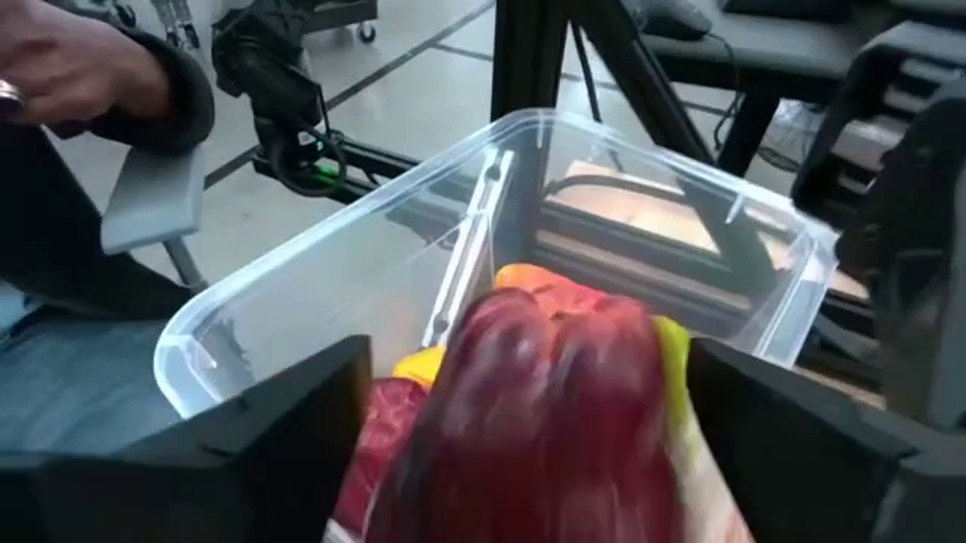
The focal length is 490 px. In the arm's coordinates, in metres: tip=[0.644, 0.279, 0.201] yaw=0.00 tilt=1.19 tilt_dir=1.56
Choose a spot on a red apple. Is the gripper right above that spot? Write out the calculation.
Red apple: pixel (527, 408)
Where the gripper would land: (529, 371)
Offset right in the image ≈ -0.001 m
Offset up in the image ≈ -0.008 m
Image right, in the arm's axes = (cos(yaw), sin(yaw)) = (cos(0.00), sin(0.00)) = (1.000, 0.000)
Image up, in the arm's axes = (-sin(yaw), cos(yaw)) = (0.000, 1.000)
Move = offset right × image right + offset up × image up = -0.001 × (1.000, 0.000) + (-0.008) × (0.000, 1.000) = (-0.001, -0.008) m
Target = tip + move = (0.644, 0.279) + (-0.001, -0.008) = (0.643, 0.271) m
Distance to move = √((-0.001)² + (-0.008)²) = 0.008 m
Lined up (within 0.02 m)? 0.008 < 0.02, so yes
